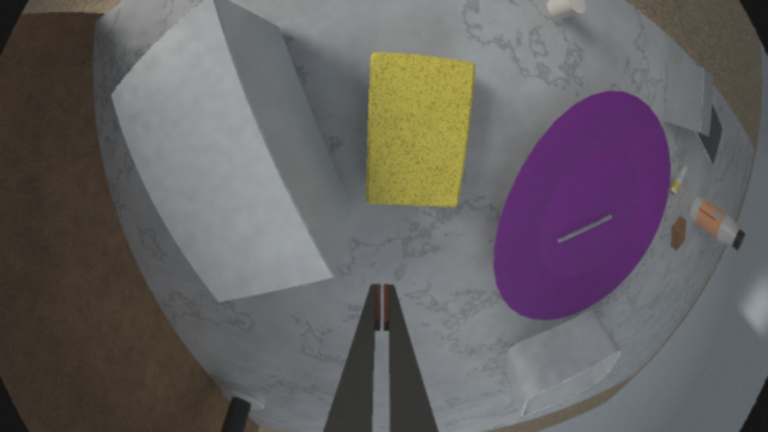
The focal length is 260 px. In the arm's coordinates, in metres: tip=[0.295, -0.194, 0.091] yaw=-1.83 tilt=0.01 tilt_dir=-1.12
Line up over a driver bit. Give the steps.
Driver bit: pixel (583, 228)
Going straight down, the gripper lands at: (382, 193)
Gap right in the picture: about 0.199 m
Gap up in the picture: about -0.027 m
Picture right, in the arm's axes = (cos(yaw), sin(yaw)) = (cos(-1.83), sin(-1.83)) = (-0.256, -0.967)
Picture up, in the arm's axes = (-sin(yaw), cos(yaw)) = (0.967, -0.256)
Move = gap right * picture right + gap up * picture up = 0.199 * (-0.256, -0.967) + (-0.027) * (0.967, -0.256) = (-0.077, -0.186) m
New position = tip + move = (0.295, -0.194) + (-0.077, -0.186) = (0.218, -0.380) m
Distance to move = sqrt((-0.077)^2 + (-0.186)^2) = 0.201 m
Lined up before the move (within 0.02 m)? 0.201 >= 0.02, so no
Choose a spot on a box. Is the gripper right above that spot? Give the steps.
Box: pixel (234, 154)
Going straight down, the gripper lands at: (382, 193)
Gap right in the picture: about -0.064 m
Gap up in the picture: about 0.052 m
Picture right, in the arm's axes = (cos(yaw), sin(yaw)) = (cos(-1.83), sin(-1.83)) = (-0.256, -0.967)
Picture up, in the arm's axes = (-sin(yaw), cos(yaw)) = (0.967, -0.256)
Move = gap right * picture right + gap up * picture up = -0.064 * (-0.256, -0.967) + 0.052 * (0.967, -0.256) = (0.067, 0.049) m
New position = tip + move = (0.295, -0.194) + (0.067, 0.049) = (0.362, -0.145) m
Distance to move = sqrt(0.067^2 + 0.049^2) = 0.083 m
Lined up (within 0.02 m)? 0.083 >= 0.02, so no
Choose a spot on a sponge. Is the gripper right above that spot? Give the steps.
Sponge: pixel (418, 129)
Going straight down, the gripper lands at: (382, 193)
Gap right in the picture: about 0.021 m
Gap up in the picture: about 0.053 m
Picture right, in the arm's axes = (cos(yaw), sin(yaw)) = (cos(-1.83), sin(-1.83)) = (-0.256, -0.967)
Picture up, in the arm's axes = (-sin(yaw), cos(yaw)) = (0.967, -0.256)
Move = gap right * picture right + gap up * picture up = 0.021 * (-0.256, -0.967) + 0.053 * (0.967, -0.256) = (0.046, -0.034) m
New position = tip + move = (0.295, -0.194) + (0.046, -0.034) = (0.341, -0.228) m
Distance to move = sqrt(0.046^2 + (-0.034)^2) = 0.057 m
Lined up (within 0.02 m)? 0.057 >= 0.02, so no
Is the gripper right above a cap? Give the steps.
Cap: pixel (565, 7)
Going straight down, the gripper lands at: (382, 193)
Gap right in the picture: about 0.126 m
Gap up in the picture: about 0.156 m
Picture right, in the arm's axes = (cos(yaw), sin(yaw)) = (cos(-1.83), sin(-1.83)) = (-0.256, -0.967)
Picture up, in the arm's axes = (-sin(yaw), cos(yaw)) = (0.967, -0.256)
Move = gap right * picture right + gap up * picture up = 0.126 * (-0.256, -0.967) + 0.156 * (0.967, -0.256) = (0.119, -0.162) m
New position = tip + move = (0.295, -0.194) + (0.119, -0.162) = (0.414, -0.356) m
Distance to move = sqrt(0.119^2 + (-0.162)^2) = 0.201 m
Lined up (within 0.02 m)? 0.201 >= 0.02, so no
